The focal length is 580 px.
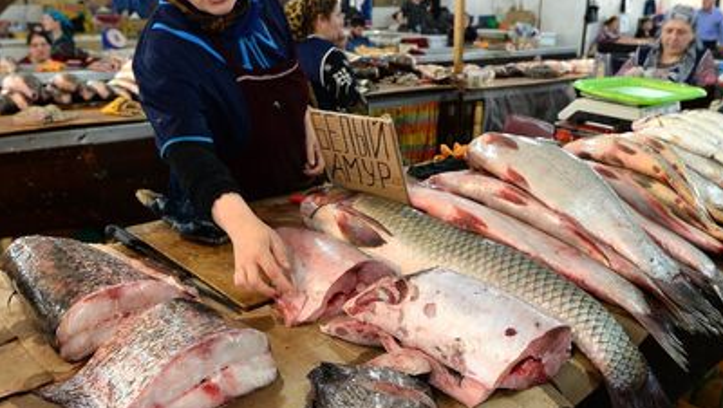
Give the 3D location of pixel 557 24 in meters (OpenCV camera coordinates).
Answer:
(4.70, -4.31, 13.25)

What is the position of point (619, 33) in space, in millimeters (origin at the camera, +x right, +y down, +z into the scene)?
(6001, -3987, 12712)

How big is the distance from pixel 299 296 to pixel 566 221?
922 millimetres

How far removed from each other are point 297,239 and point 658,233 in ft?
4.05

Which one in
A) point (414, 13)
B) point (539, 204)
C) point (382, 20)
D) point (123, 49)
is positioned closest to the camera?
point (539, 204)

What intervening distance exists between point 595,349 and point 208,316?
0.93 meters

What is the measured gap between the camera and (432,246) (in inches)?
67.8

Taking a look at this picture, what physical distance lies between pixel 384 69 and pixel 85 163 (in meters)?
3.19

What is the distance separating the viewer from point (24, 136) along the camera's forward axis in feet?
14.3

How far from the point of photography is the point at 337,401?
1.23 m

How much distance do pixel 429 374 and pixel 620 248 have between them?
0.82 metres

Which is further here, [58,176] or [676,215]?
[58,176]

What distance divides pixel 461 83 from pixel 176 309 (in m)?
5.26

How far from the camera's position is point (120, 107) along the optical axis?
494cm

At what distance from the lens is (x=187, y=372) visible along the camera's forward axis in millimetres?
1228

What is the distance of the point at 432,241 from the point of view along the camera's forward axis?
174cm

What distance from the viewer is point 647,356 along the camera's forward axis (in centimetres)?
155

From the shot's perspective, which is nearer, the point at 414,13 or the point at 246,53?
the point at 246,53

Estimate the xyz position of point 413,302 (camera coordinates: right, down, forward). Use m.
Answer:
(0.13, 0.24, 1.43)

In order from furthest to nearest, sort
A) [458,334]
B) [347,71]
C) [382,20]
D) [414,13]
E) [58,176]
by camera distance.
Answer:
[382,20]
[414,13]
[58,176]
[347,71]
[458,334]

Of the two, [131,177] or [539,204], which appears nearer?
[539,204]

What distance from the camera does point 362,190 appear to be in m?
2.10

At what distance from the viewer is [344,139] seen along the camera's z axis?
2005 millimetres
